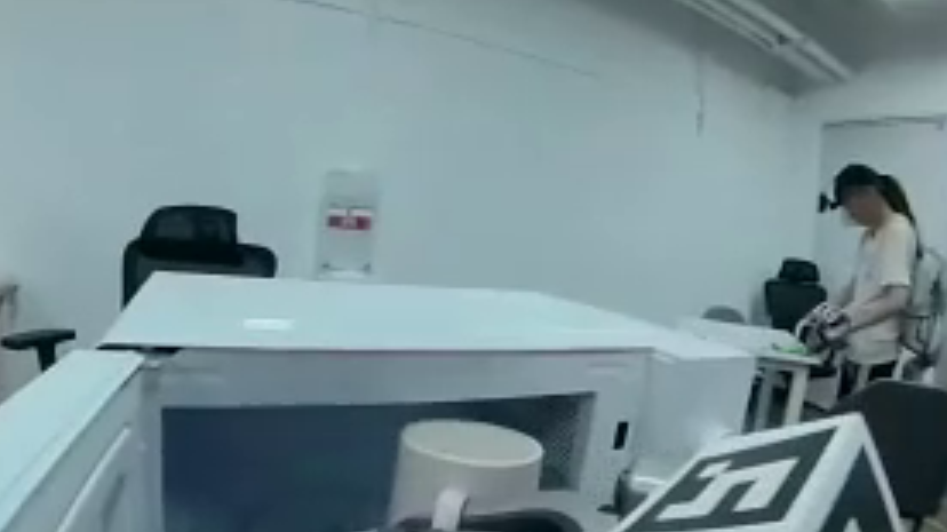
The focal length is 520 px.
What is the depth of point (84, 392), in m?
0.171
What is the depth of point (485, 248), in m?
2.735
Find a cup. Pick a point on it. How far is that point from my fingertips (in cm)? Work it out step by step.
Where the fingertips would meet: at (439, 517), depth ≈ 11.0 cm
Cup: at (468, 471), depth ≈ 25.6 cm
Ahead = object depth − fingertip depth = 25.6 − 11.0 = 14.6 cm
Right of the fingertips ≈ 2.5 cm
Down from the fingertips ≈ 4.6 cm
Distance = √(ahead² + right² + down²) = √(14.6² + 2.5² + 4.6²) = 15.5 cm
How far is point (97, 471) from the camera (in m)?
0.161
